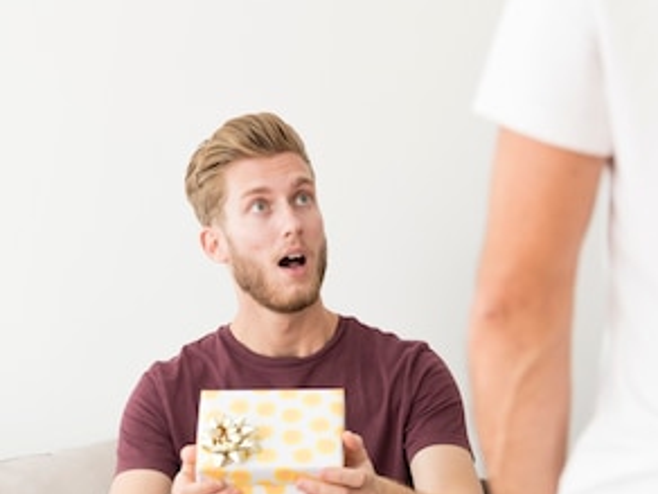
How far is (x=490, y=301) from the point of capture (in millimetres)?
1301

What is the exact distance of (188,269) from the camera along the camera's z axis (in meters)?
3.59

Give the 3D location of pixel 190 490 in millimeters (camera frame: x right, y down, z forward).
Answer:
(-179, 315, 2183)

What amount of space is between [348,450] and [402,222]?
1403 millimetres

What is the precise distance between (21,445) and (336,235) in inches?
31.9

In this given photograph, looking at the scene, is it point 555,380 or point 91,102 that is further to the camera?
point 91,102

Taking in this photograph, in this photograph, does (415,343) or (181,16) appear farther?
(181,16)

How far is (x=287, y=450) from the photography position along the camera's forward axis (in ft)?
7.17

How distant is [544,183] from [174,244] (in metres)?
2.40

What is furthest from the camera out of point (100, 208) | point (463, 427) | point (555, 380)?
point (100, 208)

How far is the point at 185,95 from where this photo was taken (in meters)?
3.60

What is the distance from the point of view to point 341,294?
11.8 feet

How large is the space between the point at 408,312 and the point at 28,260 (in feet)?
2.68

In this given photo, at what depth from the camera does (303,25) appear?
3.62 metres

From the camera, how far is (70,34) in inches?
142

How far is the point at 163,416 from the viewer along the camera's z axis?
264cm

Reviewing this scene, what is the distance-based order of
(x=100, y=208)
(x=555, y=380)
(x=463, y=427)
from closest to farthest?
(x=555, y=380) < (x=463, y=427) < (x=100, y=208)

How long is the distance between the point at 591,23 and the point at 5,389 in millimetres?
2589

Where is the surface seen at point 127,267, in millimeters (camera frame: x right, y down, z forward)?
(-429, 43, 3591)

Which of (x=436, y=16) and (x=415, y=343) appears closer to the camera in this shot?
(x=415, y=343)

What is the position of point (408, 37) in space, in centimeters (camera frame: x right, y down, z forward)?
(17, -45, 363)

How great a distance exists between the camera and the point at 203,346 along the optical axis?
273 centimetres

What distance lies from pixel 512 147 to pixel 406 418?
143cm
